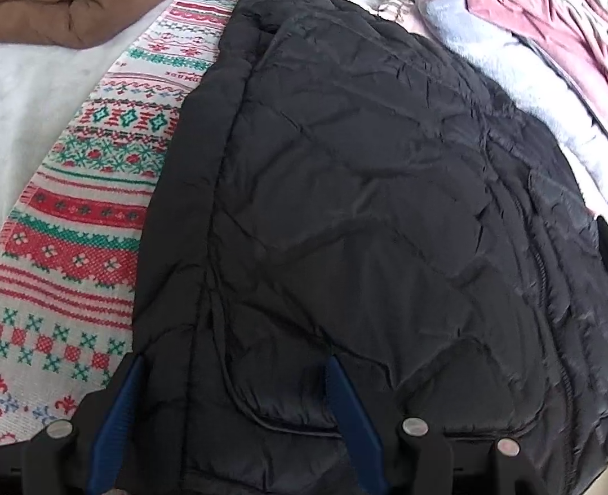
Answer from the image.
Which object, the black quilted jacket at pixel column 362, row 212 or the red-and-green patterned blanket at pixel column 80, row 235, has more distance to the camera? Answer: The black quilted jacket
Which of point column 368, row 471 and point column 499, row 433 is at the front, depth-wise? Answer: Point column 368, row 471
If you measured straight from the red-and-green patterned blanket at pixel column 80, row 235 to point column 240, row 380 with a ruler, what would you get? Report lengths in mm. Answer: 90 millimeters
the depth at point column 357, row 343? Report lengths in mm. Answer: 131 millimeters
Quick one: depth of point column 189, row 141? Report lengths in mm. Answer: 153 millimeters
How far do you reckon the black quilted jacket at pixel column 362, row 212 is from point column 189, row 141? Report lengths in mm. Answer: 89 millimeters
